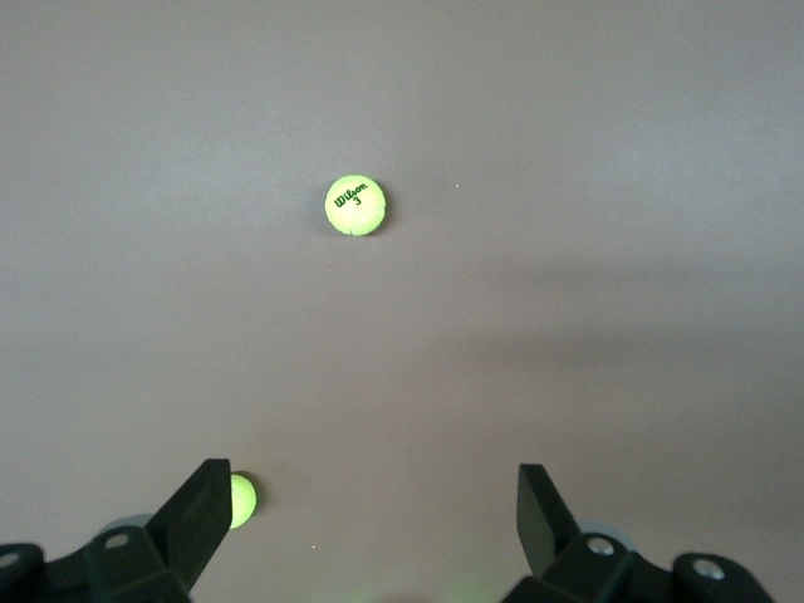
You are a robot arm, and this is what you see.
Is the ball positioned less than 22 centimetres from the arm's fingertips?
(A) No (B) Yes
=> A
